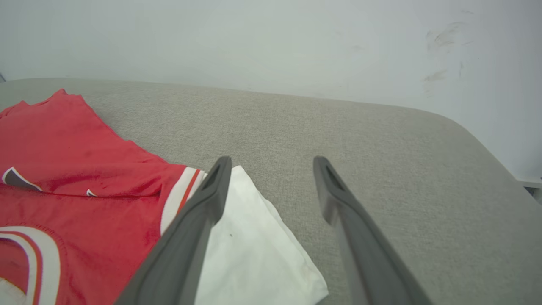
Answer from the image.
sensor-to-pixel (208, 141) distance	27.3 cm.
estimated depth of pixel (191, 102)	36.1 cm.
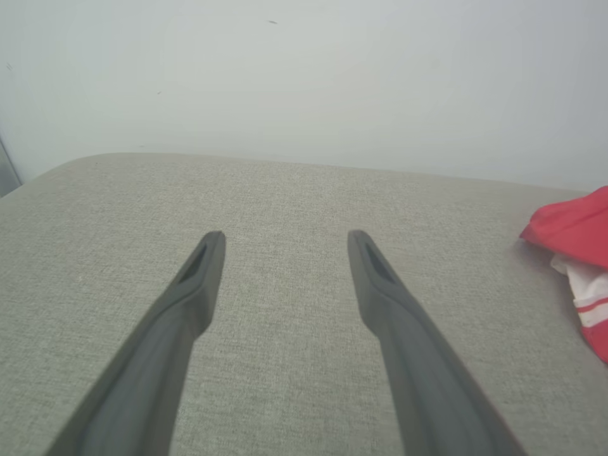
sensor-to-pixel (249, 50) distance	50.1 cm.
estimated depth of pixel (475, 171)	58.6 cm.
